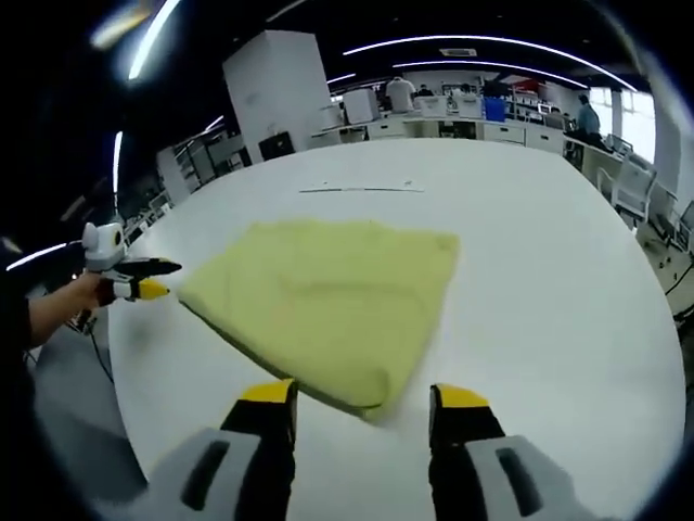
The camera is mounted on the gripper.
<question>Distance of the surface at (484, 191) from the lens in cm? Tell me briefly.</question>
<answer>Close to 34.3 cm.</answer>
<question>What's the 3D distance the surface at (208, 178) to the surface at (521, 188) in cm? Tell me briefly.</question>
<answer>It's about 645.9 cm.</answer>
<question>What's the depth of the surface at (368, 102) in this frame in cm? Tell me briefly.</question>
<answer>The camera is 183.8 cm from the surface at (368, 102).</answer>
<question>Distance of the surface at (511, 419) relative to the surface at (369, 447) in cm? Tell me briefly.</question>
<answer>Around 9.5 cm.</answer>
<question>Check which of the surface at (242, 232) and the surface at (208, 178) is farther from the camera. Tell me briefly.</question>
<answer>Looks like the surface at (208, 178).</answer>
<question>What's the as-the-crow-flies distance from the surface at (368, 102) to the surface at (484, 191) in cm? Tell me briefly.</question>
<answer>It's about 222.4 cm.</answer>
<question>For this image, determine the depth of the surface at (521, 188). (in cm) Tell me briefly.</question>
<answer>The camera is 33.8 cm from the surface at (521, 188).</answer>
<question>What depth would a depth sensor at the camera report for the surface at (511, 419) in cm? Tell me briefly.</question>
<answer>Somewhere near 10.3 cm.</answer>
